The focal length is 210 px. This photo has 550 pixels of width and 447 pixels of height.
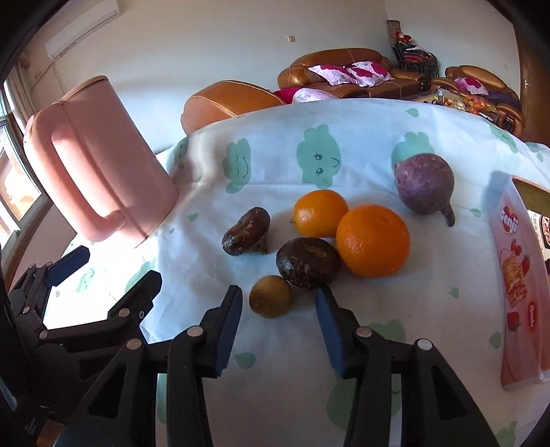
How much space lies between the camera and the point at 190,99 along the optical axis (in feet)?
3.434

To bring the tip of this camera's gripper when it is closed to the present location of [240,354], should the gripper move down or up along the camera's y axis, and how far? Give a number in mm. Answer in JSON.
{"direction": "down", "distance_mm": 36}

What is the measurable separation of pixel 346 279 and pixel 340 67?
2.537 metres

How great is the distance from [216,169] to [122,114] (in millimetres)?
149

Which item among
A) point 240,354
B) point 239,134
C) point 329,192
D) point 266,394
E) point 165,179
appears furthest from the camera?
point 165,179

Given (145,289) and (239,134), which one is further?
(239,134)

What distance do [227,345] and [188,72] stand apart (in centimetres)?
233.6

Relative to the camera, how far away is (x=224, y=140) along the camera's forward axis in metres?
0.231

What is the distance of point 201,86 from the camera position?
5.383ft

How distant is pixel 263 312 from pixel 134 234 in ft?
0.648

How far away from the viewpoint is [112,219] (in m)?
0.173

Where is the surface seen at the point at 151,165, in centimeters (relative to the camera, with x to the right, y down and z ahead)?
(-16.2, -9.1, 22.5)

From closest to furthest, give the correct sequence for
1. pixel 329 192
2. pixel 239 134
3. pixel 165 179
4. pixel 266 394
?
pixel 266 394
pixel 329 192
pixel 239 134
pixel 165 179

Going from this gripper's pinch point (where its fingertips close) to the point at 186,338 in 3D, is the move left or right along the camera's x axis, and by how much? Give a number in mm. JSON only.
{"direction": "left", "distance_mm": 37}

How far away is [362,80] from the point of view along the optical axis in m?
1.681

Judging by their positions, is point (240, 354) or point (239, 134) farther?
point (239, 134)

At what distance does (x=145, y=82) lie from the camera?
1.297 m

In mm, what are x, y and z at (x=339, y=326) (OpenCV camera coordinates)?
(26, 37, 79)

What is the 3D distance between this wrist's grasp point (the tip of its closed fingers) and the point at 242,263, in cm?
4.5

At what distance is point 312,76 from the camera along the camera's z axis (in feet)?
5.729

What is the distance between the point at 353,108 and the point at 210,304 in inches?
8.45

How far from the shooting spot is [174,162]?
0.290 metres

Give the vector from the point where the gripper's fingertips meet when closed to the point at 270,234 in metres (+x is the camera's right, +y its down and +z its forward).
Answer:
(-0.006, -0.038, 0.044)

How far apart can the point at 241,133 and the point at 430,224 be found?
212 millimetres

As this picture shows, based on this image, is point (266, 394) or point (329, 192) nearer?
point (266, 394)

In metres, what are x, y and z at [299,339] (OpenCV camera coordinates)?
(0.013, 0.060, 0.113)

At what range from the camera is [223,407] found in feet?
0.300
